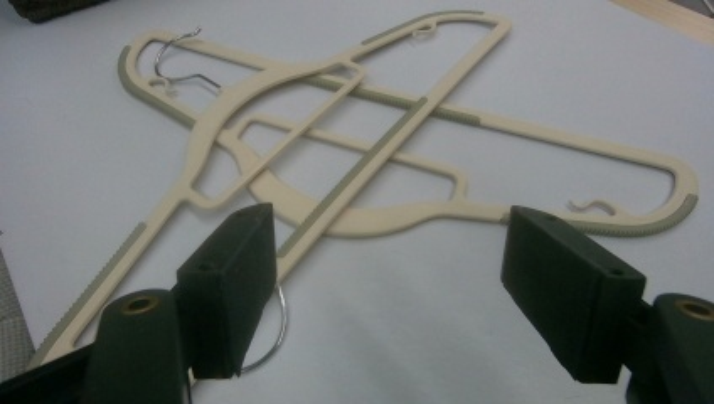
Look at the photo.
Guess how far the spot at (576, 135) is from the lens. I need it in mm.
~245 mm
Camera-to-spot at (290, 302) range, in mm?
~183 mm
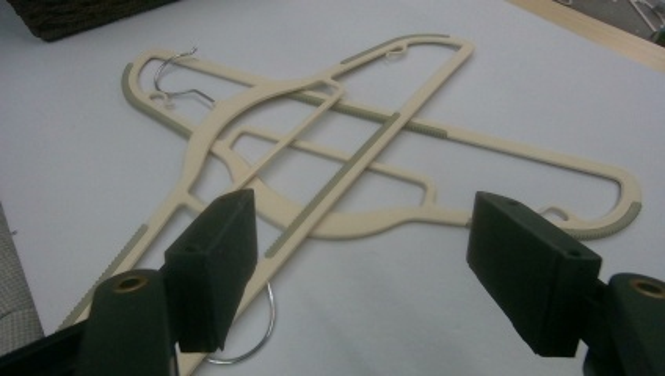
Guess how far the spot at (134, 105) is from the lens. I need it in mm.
~277 mm
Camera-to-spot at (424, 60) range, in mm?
~320 mm
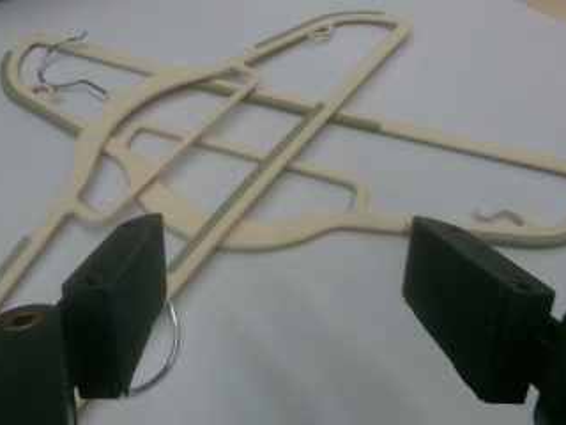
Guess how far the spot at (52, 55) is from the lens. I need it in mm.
~282 mm
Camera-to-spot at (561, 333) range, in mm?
~69 mm
